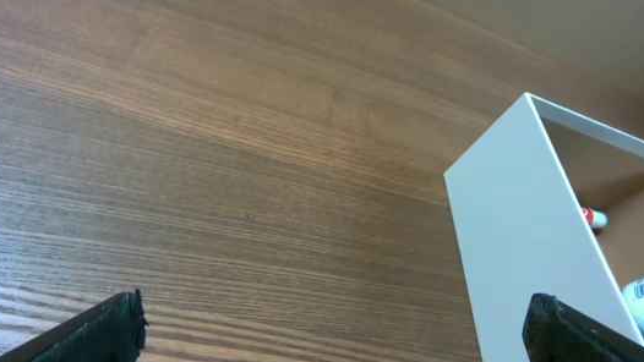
**Estimate the distance that separates the spot at pixel (550, 59) and the spot at pixel (254, 49). Give it in millimetres.**
535 millimeters

**Length of the straight line joining the spot at pixel (602, 64) and the spot at pixel (364, 190)? Give it in millimetres.**
606 millimeters

**Given the spot at pixel (342, 164) and the spot at pixel (602, 64), return the one closer to the camera.**
The spot at pixel (342, 164)

**What is the direct line distance between the spot at pixel (88, 223) and the spot at pixel (371, 229)? Give it in millimetres.**
177 millimeters

